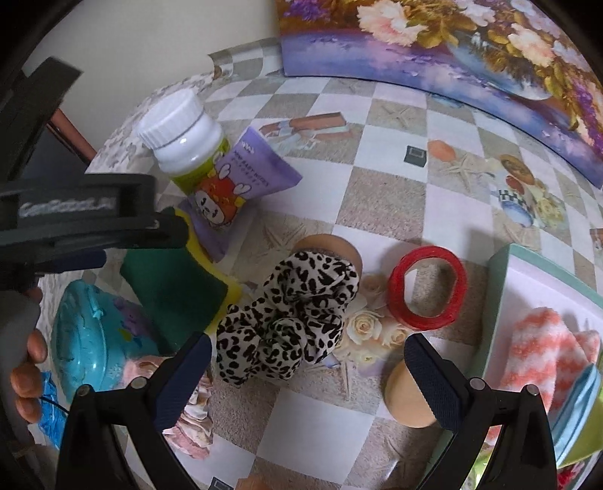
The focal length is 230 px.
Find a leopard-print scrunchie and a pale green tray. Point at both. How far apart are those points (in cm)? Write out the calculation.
Leopard-print scrunchie: at (290, 320), depth ≈ 12.2 cm
Pale green tray: at (501, 302), depth ≈ 10.0 cm
Difference across the image ≈ 12.6 cm
Depth difference = 12.2 - 10.0 = 2.2 cm
Straight-line distance = √(difference across the image² + depth difference²) = √(12.6² + 2.2²) = 12.8 cm
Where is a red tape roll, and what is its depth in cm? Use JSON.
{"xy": [430, 287], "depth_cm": 14.3}
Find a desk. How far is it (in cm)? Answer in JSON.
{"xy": [377, 196], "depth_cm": 17.1}
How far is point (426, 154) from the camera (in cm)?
17.7
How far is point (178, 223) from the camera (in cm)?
10.5
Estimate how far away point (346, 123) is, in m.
0.205
